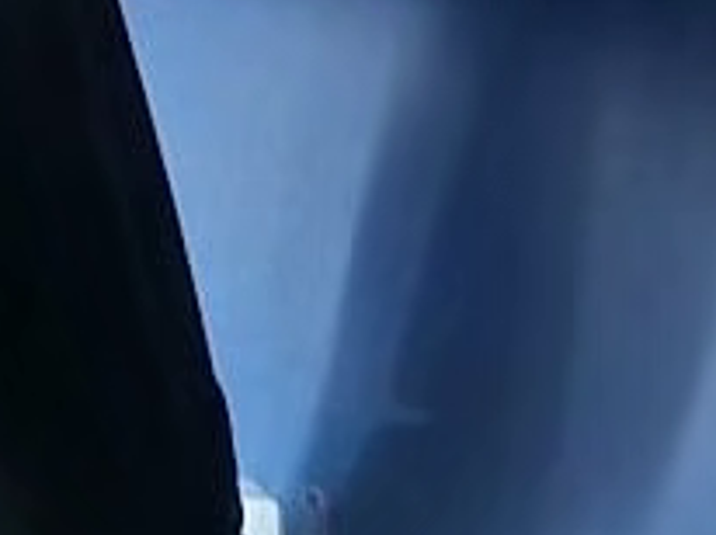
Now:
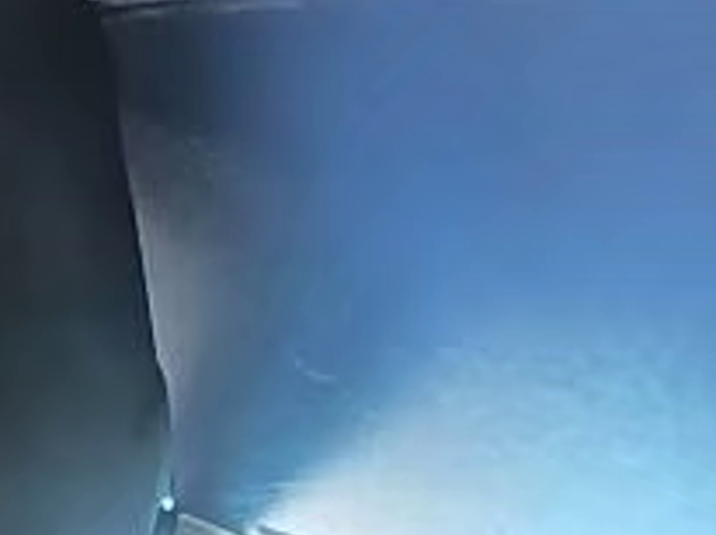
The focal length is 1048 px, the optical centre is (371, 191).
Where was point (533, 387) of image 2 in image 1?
out of view
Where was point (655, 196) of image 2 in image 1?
out of view
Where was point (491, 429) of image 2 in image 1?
out of view
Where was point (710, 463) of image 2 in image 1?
out of view
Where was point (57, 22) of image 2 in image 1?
on the gripper
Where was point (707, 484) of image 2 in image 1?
out of view
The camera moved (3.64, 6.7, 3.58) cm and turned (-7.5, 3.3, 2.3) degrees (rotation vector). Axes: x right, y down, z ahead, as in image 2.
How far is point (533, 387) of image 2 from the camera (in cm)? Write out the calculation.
Same point in image 1: out of view, so can't triangulate
Estimated depth ≈ 7.1 cm
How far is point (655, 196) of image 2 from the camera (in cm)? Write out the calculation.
Same point in image 1: out of view, so can't triangulate
Estimated depth ≈ 6.3 cm
